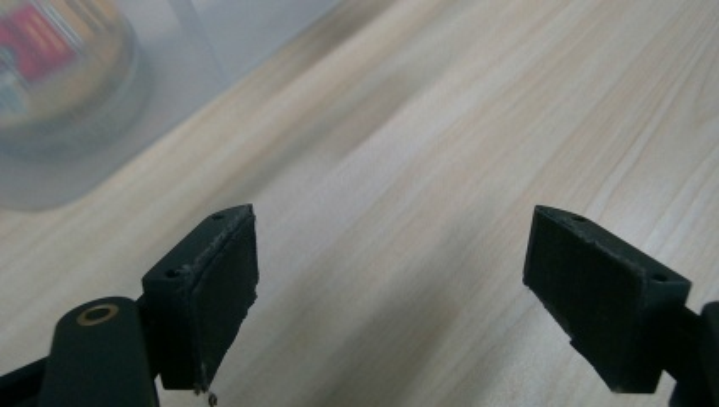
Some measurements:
### Say the depth of the spot at (112, 311). Give it in cm. Digits only.
6.3

### Is the spot at (457, 282) more distant from the camera than 8 cm?
yep

### How far into the scene is the spot at (680, 292), counting from the camera? Give it in cm. Digits only.
6.2

### Work out whether the spot at (428, 245) or the spot at (650, 105) is the more distant one.
spot at (650, 105)

### What's the distance from my viewpoint to the spot at (11, 194)? Give it in cm. Digits only.
14.0

### Tell me the distance from the viewpoint to the spot at (122, 177). Give it in cm. Digits only.
14.5

